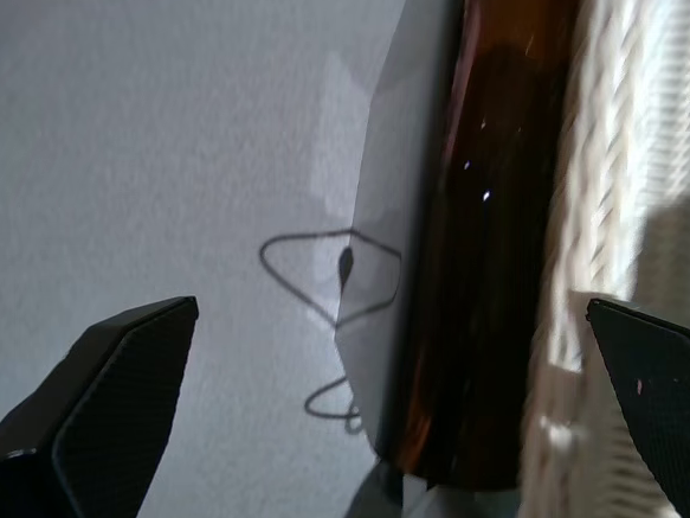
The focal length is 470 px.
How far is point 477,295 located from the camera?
0.522 ft

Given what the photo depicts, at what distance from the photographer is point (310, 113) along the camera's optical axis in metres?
0.559

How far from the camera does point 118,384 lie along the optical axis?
7.6 cm

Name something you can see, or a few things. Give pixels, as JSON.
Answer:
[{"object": "loose cable", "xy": [326, 287]}]

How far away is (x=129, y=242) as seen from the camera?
57.8cm

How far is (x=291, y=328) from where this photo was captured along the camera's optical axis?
1.817ft

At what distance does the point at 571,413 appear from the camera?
12.1cm

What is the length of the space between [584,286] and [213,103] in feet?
1.775

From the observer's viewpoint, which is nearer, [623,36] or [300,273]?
[623,36]

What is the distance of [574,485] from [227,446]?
1.676ft

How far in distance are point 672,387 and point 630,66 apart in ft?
0.284

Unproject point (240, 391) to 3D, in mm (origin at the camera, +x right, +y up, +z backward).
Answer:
(-126, -161, -558)

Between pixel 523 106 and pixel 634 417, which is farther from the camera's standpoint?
pixel 523 106

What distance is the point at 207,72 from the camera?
0.576m

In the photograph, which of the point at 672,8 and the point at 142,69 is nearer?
the point at 672,8

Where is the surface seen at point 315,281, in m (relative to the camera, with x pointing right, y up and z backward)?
(-0.035, -0.027, -0.552)

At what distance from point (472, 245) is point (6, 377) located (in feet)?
2.202

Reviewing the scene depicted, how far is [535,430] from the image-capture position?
12.7 centimetres
